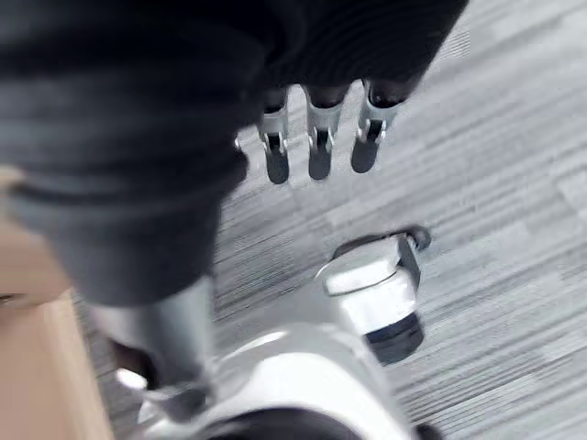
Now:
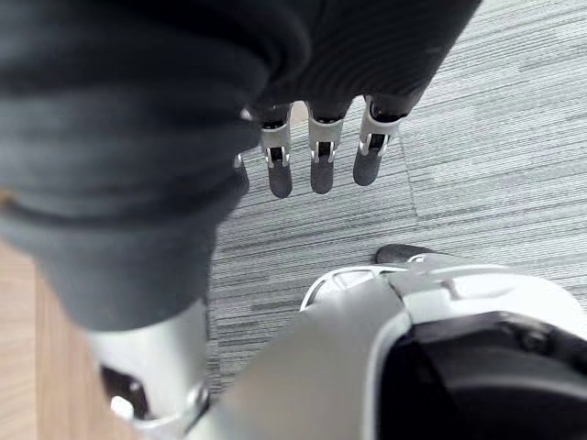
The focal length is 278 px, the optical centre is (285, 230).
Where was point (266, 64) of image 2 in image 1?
on the gripper
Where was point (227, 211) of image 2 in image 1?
on the gripper
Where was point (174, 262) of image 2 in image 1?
on the gripper
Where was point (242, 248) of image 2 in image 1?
hidden
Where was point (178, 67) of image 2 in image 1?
on the gripper
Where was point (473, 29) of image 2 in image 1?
hidden
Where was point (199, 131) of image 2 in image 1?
on the gripper
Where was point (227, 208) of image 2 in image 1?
on the gripper
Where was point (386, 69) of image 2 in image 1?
on the gripper
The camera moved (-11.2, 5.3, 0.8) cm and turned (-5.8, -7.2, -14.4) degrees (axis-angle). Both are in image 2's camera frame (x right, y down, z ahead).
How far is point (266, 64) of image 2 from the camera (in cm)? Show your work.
In image 1: it moves with the camera, so can't triangulate
Depth ~ 6.1 cm
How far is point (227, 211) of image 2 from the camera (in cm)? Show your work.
In image 1: it moves with the camera, so can't triangulate
Depth ~ 6.6 cm
